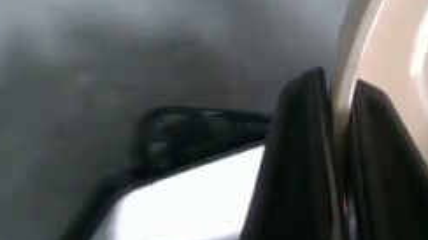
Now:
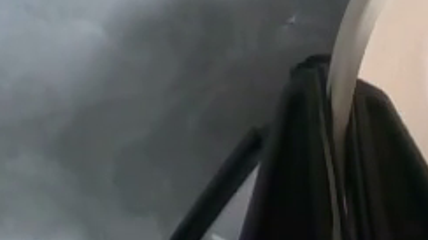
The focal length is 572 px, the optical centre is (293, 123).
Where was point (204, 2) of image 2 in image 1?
[33, 67]
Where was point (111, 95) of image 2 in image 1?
out of view
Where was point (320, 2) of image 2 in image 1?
[145, 64]
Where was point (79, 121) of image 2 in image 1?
out of view
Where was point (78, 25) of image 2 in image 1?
out of view
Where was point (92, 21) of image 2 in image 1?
out of view
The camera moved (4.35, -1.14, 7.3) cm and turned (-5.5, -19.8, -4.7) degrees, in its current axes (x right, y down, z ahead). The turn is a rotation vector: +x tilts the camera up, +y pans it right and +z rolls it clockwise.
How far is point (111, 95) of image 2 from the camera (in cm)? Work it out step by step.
Match in image 1: out of view, so can't triangulate
Depth: about 62.2 cm
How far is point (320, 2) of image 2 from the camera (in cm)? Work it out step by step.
Match in image 1: (145, 64)
Lens distortion: small
Without the rotation = (145, 64) rotated by (5.5, 19.8, 4.7) degrees = (353, 6)
Shift in x = 353 - 320 = 33 px
Pixels from centre = 353 - 293 = 60 px
Depth = (focal length * move right - pixels from centre * move ahead) / shift = (572 * 4.35 - 60 * 7.3) / 33 = (2488.2 - 438) / 33 = 2050.2 / 33 = 62.1 cm
